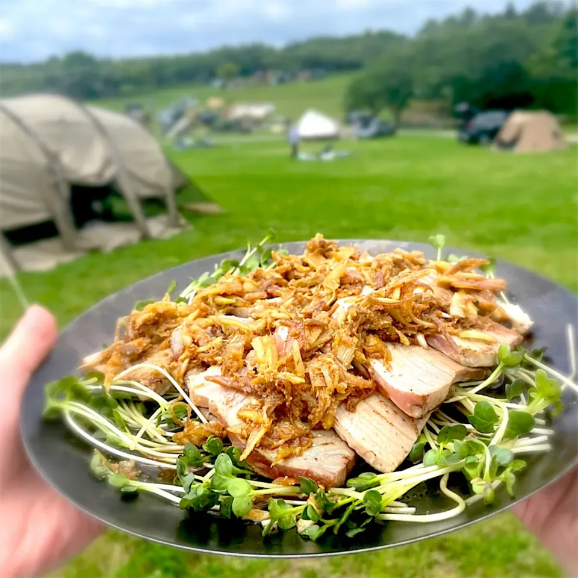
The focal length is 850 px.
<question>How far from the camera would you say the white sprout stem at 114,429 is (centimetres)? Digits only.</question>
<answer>37.0</answer>
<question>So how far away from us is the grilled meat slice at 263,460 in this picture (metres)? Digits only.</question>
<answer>0.344</answer>
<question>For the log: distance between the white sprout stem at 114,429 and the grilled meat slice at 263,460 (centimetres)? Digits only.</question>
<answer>7.1</answer>
